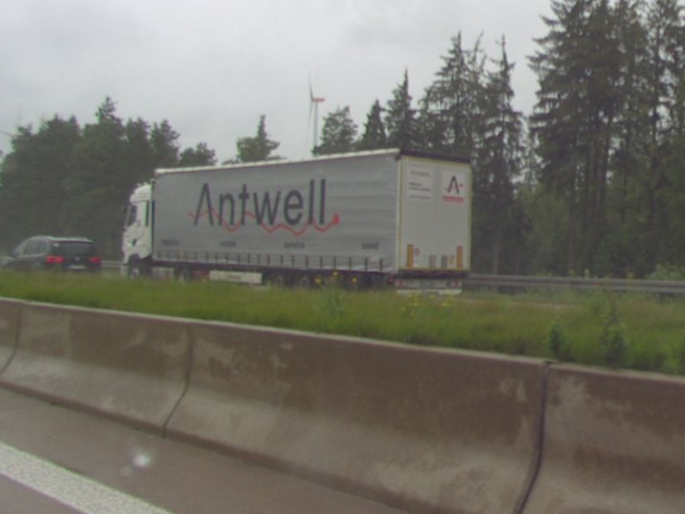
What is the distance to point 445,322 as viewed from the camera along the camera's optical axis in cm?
2235

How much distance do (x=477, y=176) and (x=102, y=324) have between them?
14.9m

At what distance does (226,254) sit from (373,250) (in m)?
6.85

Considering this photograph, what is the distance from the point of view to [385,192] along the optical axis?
2420 cm

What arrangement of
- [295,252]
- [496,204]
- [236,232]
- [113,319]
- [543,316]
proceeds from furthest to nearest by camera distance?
[236,232] → [295,252] → [496,204] → [113,319] → [543,316]

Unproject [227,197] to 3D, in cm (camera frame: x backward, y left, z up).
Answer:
(-3094, 353, 189)

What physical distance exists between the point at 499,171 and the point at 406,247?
295cm

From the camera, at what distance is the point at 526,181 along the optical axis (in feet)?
73.8

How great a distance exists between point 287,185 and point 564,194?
8797mm

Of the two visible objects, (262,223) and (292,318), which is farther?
(262,223)

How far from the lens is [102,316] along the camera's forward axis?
28.2ft

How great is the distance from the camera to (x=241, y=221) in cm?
2966

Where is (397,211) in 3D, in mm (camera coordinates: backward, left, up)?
(-23198, -1389, 1116)

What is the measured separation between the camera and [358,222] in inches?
992

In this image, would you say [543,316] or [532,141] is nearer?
[543,316]

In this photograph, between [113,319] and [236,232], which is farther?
[236,232]

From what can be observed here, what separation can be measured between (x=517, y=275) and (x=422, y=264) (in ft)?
8.26

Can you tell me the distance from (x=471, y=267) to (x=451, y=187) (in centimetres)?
198

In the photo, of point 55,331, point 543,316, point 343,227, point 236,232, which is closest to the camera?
point 543,316

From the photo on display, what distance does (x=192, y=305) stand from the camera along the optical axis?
845 cm

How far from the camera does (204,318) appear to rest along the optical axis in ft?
25.7

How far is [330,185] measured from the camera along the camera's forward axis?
26.6 m

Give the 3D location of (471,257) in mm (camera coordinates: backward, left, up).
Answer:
(-22409, -3162, -12)
